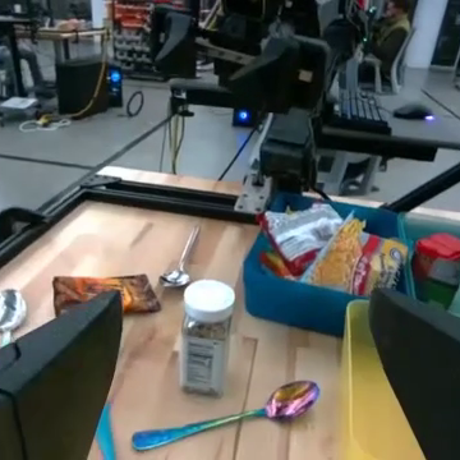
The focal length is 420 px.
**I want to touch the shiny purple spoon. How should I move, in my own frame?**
Travel 2.7 inches right, 8.5 inches down and 8.3 inches forward.

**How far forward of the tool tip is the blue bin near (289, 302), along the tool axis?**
12.7 inches ahead.

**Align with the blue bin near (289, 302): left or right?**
From what I can see, right.

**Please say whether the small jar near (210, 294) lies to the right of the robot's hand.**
no

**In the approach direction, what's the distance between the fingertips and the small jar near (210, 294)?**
That'd be 8.9 inches.

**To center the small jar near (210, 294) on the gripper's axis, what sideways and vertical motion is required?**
To line the gripper up with the small jar near (210, 294) in its own frame, it should move 0.4 inches left and 4.6 inches down.

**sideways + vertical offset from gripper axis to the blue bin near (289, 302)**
The alignment correction needed for the blue bin near (289, 302) in the gripper's own frame is 3.1 inches right and 7.1 inches down.

